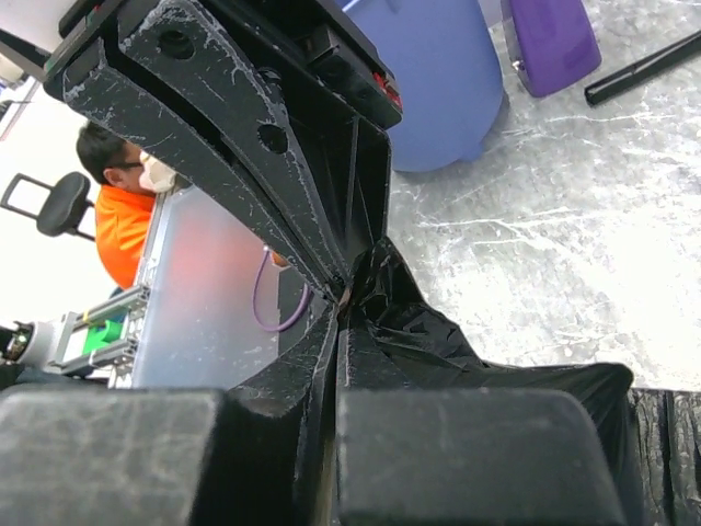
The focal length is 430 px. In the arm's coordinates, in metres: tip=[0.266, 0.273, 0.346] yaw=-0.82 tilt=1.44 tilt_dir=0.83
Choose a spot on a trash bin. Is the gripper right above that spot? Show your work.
Trash bin: at (434, 43)
Where the gripper would land: (552, 441)
Gap right in the image: about 0.003 m
Gap up in the image: about 0.343 m
Image right, in the arm's axes = (cos(yaw), sin(yaw)) = (cos(-0.82), sin(-0.82)) = (0.682, -0.731)
Image up, in the arm's axes = (-sin(yaw), cos(yaw)) = (0.731, 0.682)
Move = gap right * image right + gap up * image up = 0.003 * (0.682, -0.731) + 0.343 * (0.731, 0.682) = (0.253, 0.232) m
Goal = tip + move = (0.266, 0.273) + (0.253, 0.232) = (0.519, 0.505) m
Distance to move = sqrt(0.253^2 + 0.232^2) = 0.343 m
Lined up (within 0.02 m)? 0.343 >= 0.02, so no
